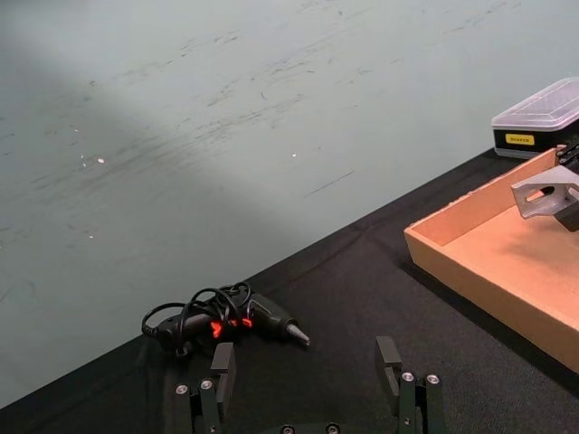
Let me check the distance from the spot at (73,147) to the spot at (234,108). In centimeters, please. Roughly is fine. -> around 28 centimeters
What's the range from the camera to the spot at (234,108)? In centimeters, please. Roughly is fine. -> around 64 centimeters
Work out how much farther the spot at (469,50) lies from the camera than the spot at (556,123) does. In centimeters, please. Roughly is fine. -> around 36 centimeters
